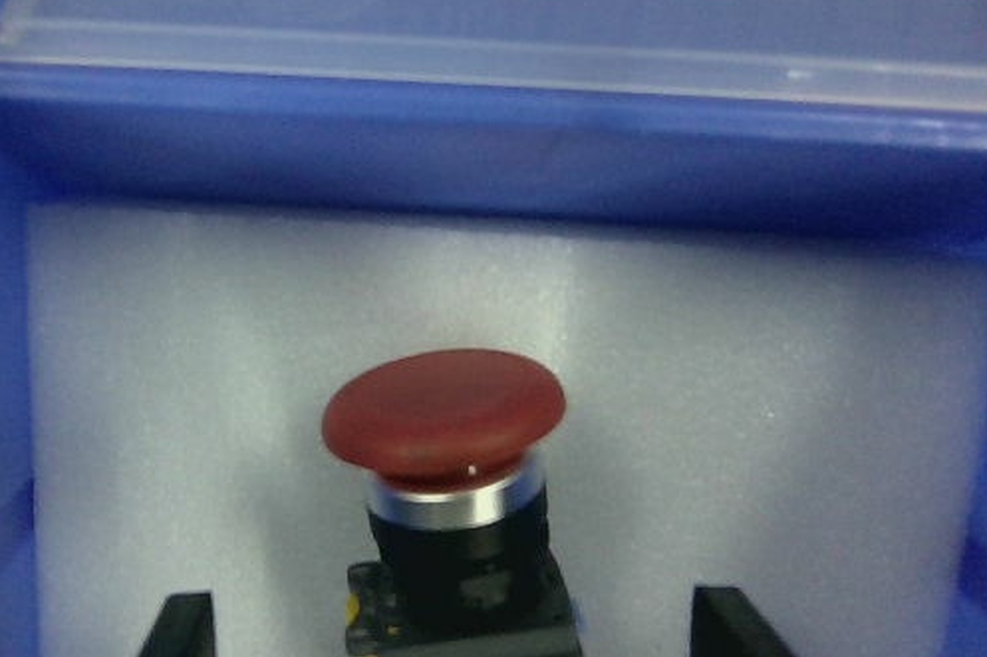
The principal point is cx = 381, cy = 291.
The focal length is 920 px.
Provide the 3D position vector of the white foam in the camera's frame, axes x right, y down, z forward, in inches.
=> (2.8, 1.0, 6.7)
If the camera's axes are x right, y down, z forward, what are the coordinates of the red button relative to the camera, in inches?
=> (0.3, 0.8, 5.7)
